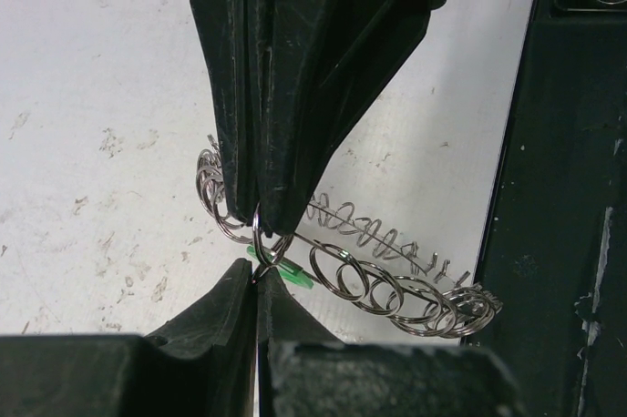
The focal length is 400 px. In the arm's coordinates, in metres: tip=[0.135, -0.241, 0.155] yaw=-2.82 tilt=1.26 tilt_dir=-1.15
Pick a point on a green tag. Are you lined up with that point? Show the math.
Green tag: at (290, 269)
Going straight down, the gripper lands at: (321, 318)
Offset right in the picture ≈ -0.018 m
Offset up in the picture ≈ 0.034 m
Picture right, in the arm's axes = (cos(yaw), sin(yaw)) = (cos(-2.82), sin(-2.82)) = (-0.949, -0.316)
Picture up, in the arm's axes = (-sin(yaw), cos(yaw)) = (0.316, -0.949)
Move = offset right × picture right + offset up × picture up = -0.018 × (-0.949, -0.316) + 0.034 × (0.316, -0.949) = (0.028, -0.027) m
Target = tip + move = (0.135, -0.241) + (0.028, -0.027) = (0.163, -0.268) m
Length of the move = √(0.028² + (-0.027)²) = 0.039 m
Lined up (within 0.02 m)? 0.039 ≥ 0.02, so no
